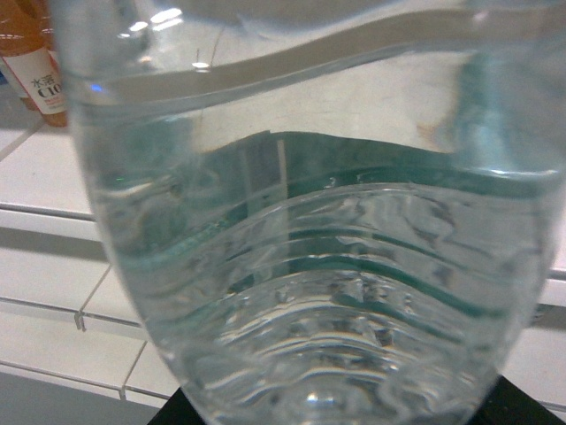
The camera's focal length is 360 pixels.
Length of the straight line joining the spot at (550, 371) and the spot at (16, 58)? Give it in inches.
33.1 in
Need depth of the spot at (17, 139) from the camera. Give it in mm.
511 mm
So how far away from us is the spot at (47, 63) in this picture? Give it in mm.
456 mm
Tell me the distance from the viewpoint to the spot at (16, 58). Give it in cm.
44.5 cm
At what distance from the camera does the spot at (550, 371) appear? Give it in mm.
513 mm
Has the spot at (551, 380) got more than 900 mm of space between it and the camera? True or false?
False
